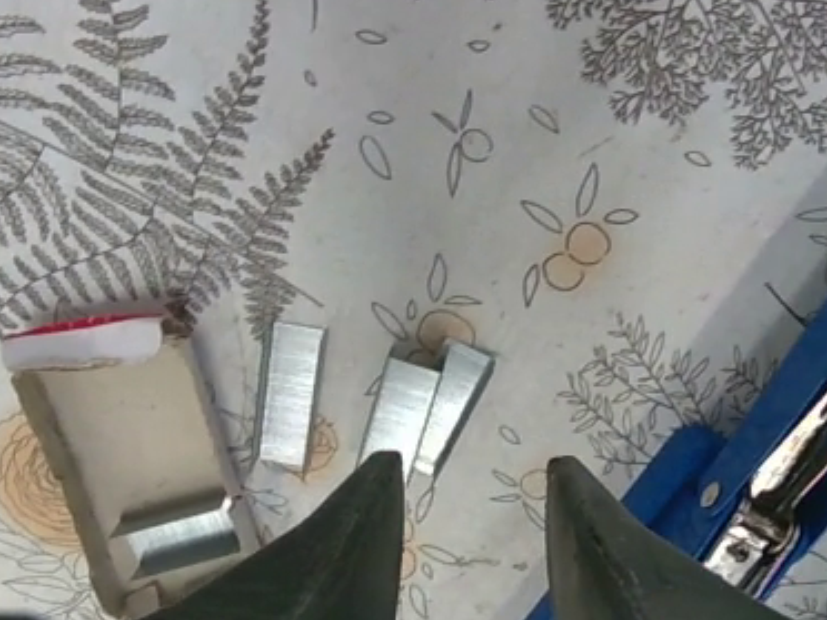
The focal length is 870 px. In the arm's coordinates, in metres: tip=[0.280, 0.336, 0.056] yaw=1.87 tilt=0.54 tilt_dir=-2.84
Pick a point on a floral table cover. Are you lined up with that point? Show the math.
Floral table cover: at (570, 101)
Going straight down, the gripper lands at: (476, 376)
Error right in the image ≈ 0.019 m
Error up in the image ≈ 0.059 m
Image right, in the arm's axes = (cos(yaw), sin(yaw)) = (cos(1.87), sin(1.87)) = (-0.295, 0.956)
Image up, in the arm's axes = (-sin(yaw), cos(yaw)) = (-0.956, -0.295)
Move = error right × image right + error up × image up = 0.019 × (-0.295, 0.956) + 0.059 × (-0.956, -0.295) = (-0.062, 0.001) m
Goal = tip + move = (0.280, 0.336) + (-0.062, 0.001) = (0.218, 0.337) m
Length of the move = √((-0.062)² + 0.001²) = 0.062 m
Lined up (within 0.02 m)? 0.062 ≥ 0.02, so no
